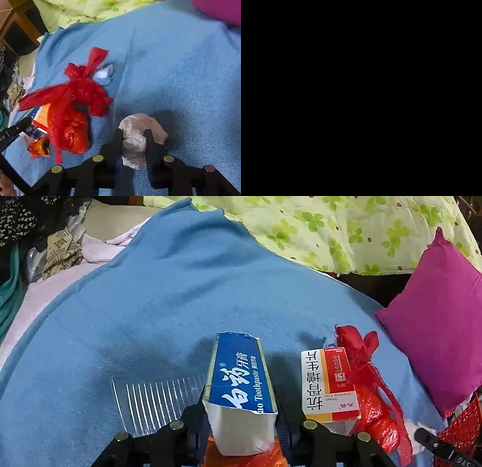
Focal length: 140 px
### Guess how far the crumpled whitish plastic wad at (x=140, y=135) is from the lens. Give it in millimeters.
Its depth is about 115 mm.

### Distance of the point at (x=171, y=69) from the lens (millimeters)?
About 185 mm from the camera.

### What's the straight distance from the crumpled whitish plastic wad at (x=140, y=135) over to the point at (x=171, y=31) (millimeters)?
Around 236 mm, point to point.

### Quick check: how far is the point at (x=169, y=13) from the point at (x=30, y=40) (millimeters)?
Straight line: 961 mm.

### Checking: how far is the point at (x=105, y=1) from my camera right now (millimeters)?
Roughly 569 mm from the viewpoint.

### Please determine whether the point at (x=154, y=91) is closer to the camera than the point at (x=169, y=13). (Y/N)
Y

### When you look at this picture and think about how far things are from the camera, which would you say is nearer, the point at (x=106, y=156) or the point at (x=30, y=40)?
The point at (x=106, y=156) is closer.

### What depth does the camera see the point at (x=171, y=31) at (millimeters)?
I'd say 250 mm.

